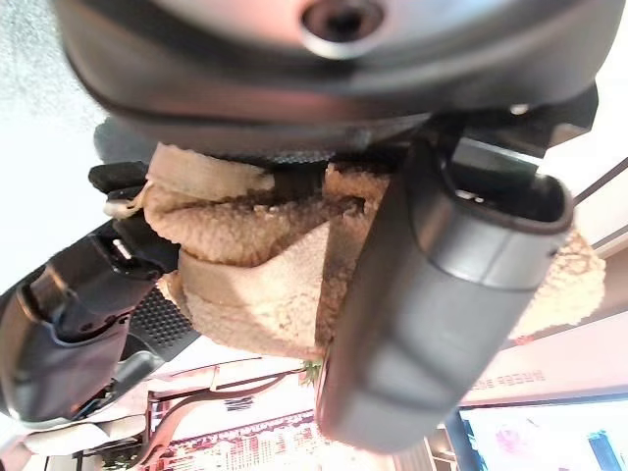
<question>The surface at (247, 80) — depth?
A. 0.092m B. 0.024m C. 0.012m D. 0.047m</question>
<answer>D.</answer>
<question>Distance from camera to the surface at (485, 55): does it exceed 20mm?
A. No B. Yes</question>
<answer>B.</answer>
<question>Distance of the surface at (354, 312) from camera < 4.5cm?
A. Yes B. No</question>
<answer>B.</answer>
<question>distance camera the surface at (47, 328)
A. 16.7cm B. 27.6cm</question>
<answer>A.</answer>
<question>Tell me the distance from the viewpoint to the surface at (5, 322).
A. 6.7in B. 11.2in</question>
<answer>A.</answer>
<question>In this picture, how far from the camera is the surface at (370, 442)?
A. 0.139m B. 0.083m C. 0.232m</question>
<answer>B.</answer>
